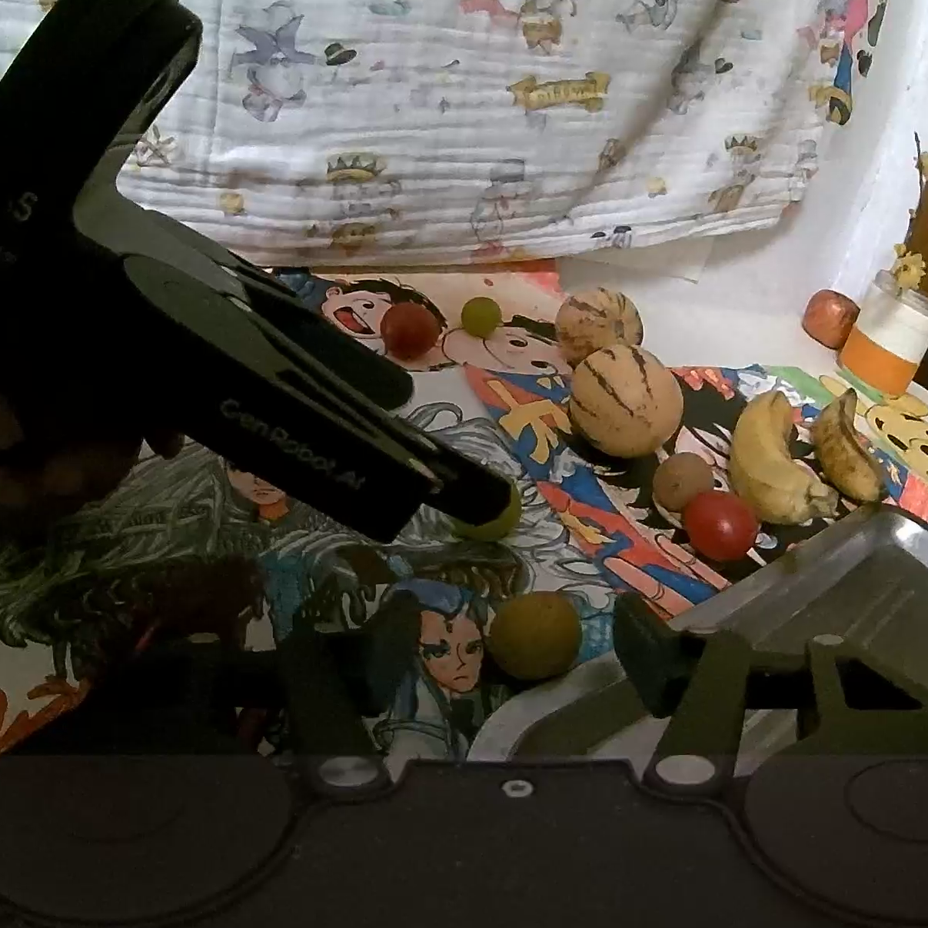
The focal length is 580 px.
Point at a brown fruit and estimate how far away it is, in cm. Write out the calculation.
Location: (534, 636)
Endpoints: (487, 645), (580, 627)
Size in the image = sqrt((580 - 487)^2 + (645 - 627)^2) = 95 px
Real size: about 2.7 cm
Distance from the camera = focal length * real size / size in the image = 580 * 2.7 / 95 = 16.5 cm
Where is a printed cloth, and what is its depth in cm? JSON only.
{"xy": [440, 101], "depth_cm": 29.7}
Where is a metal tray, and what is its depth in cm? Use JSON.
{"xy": [880, 580], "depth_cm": 24.1}
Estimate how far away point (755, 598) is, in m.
0.202
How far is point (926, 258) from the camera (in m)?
0.470
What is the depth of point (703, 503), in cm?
23.1
